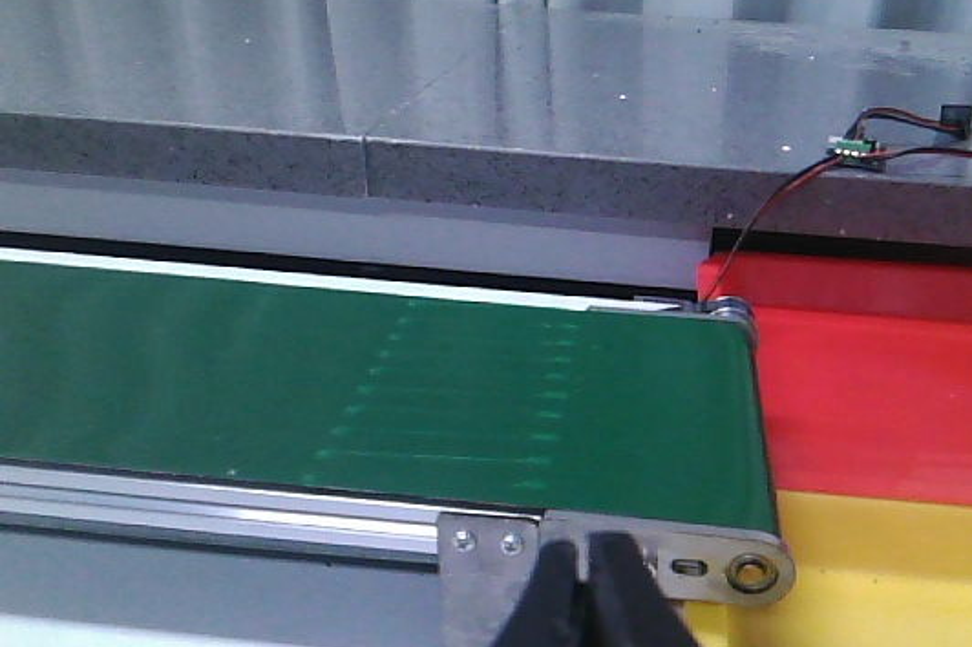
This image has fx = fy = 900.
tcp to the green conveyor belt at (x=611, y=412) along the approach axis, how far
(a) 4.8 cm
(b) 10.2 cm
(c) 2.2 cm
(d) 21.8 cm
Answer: d
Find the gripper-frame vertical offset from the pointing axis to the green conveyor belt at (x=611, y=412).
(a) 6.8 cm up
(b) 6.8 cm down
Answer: b
